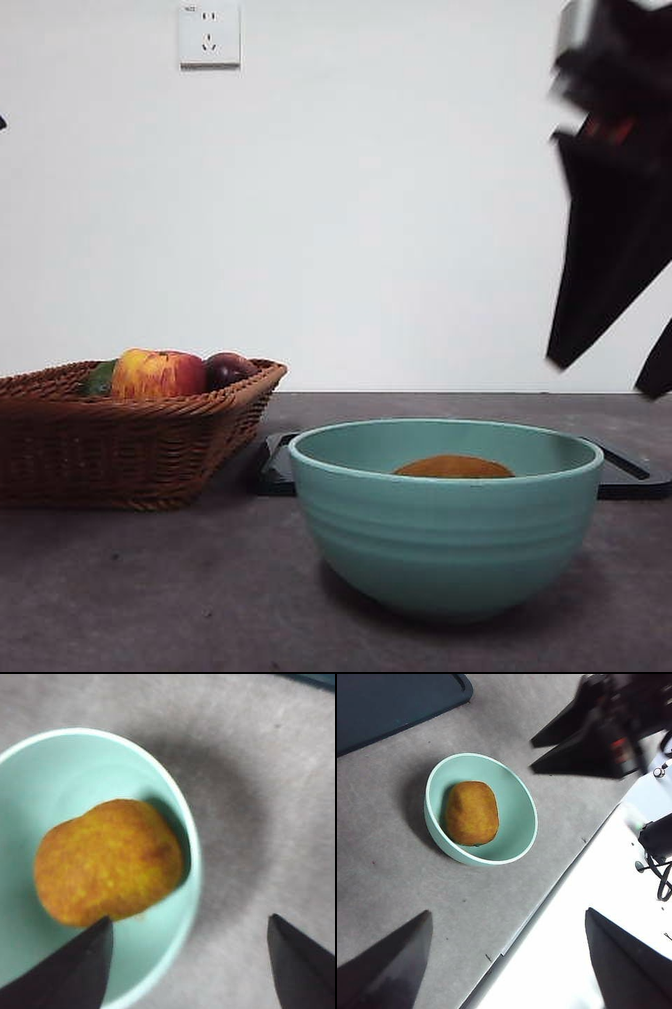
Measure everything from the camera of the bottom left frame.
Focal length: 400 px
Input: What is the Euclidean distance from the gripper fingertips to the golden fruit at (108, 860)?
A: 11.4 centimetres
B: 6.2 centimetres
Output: B
